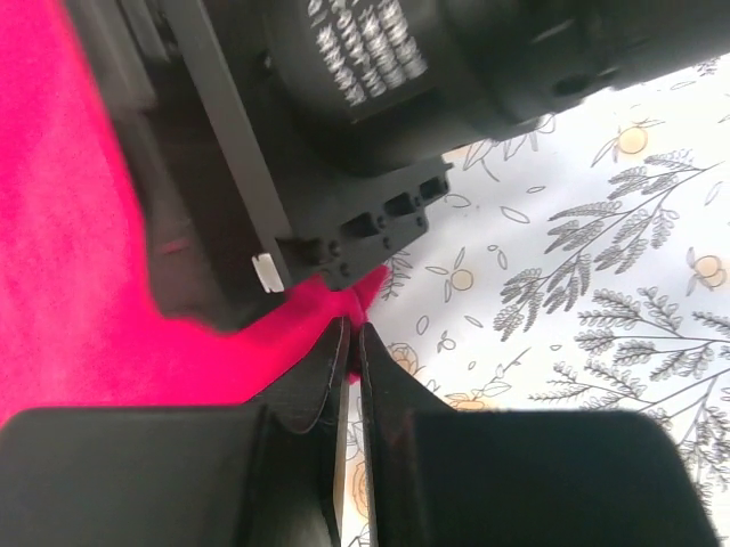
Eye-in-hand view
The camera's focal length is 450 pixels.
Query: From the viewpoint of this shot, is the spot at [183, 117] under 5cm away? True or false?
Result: False
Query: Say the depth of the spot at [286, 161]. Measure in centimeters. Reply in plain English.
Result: I'd estimate 9.1cm.
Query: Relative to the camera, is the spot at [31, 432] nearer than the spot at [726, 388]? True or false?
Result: True
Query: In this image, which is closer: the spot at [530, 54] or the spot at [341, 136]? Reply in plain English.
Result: The spot at [530, 54], it seems.
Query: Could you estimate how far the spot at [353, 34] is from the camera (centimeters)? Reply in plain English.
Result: Estimated at 7.6cm.
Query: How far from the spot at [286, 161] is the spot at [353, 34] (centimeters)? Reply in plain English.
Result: I'd say 2.7cm.
